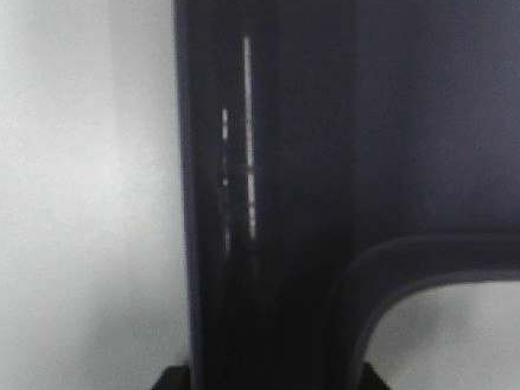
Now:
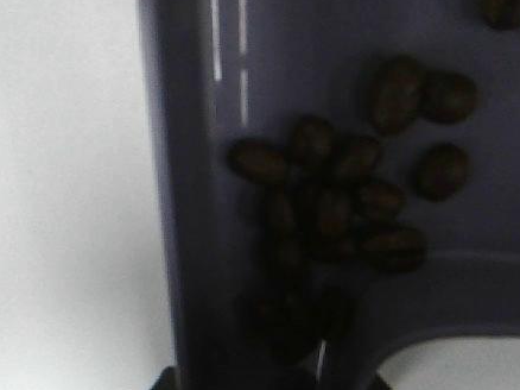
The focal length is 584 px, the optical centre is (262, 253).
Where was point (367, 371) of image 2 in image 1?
on the gripper
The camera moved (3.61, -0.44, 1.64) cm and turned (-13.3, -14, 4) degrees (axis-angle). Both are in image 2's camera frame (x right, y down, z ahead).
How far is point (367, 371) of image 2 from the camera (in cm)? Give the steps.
Same point in image 1: it moves with the camera, so can't triangulate
Estimated depth ≈ 11.2 cm
